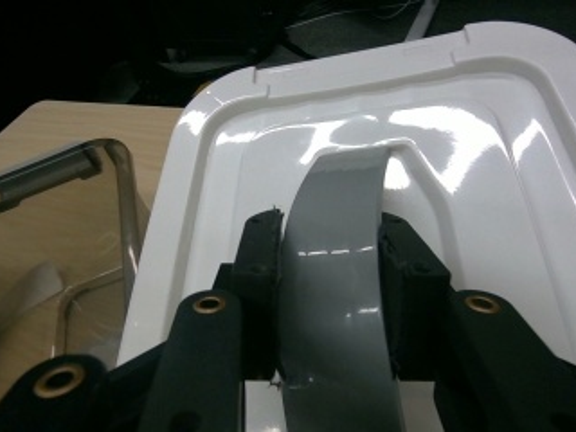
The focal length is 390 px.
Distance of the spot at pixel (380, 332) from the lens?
7.9cm
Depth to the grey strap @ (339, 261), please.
8.7cm
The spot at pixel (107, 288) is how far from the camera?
37.7cm
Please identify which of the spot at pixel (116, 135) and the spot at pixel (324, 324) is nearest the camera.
the spot at pixel (324, 324)
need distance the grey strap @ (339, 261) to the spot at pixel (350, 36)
190.2cm
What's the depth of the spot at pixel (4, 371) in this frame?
34.4cm
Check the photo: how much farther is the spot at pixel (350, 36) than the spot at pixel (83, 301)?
140.5cm
